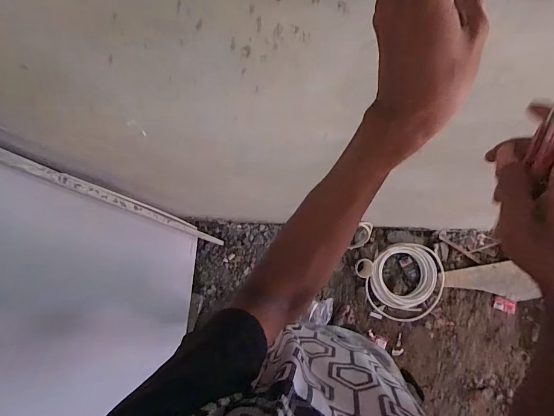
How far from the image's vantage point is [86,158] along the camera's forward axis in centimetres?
70.2

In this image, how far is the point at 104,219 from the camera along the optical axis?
0.835 metres

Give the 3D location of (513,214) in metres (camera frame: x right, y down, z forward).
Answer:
(0.188, 0.005, 0.272)

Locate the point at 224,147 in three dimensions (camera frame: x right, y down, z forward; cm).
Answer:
(-9.5, -10.9, 61.6)

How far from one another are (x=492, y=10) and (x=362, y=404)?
38.8 cm

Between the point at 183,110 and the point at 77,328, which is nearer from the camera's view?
the point at 183,110

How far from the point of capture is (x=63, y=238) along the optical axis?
736 mm

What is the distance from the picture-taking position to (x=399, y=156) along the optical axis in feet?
0.853

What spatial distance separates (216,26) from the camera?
334 mm

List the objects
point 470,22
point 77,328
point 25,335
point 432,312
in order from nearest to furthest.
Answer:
point 470,22 → point 25,335 → point 77,328 → point 432,312

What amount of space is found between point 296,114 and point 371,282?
1.069 metres

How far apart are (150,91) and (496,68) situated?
0.416 metres

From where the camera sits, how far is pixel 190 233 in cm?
121.7

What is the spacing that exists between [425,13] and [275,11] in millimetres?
152

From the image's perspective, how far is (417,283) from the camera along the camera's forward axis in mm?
1414

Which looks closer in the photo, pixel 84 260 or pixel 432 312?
pixel 84 260

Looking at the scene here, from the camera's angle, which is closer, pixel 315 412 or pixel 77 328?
pixel 315 412

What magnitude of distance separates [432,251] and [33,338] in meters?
1.349

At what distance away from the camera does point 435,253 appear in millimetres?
1406

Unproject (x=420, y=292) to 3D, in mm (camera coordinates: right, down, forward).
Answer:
(592, 347, 1410)

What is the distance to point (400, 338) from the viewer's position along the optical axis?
1.382 metres

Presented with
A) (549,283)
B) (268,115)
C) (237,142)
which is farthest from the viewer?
(237,142)

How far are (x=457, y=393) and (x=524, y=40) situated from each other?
1.421 m
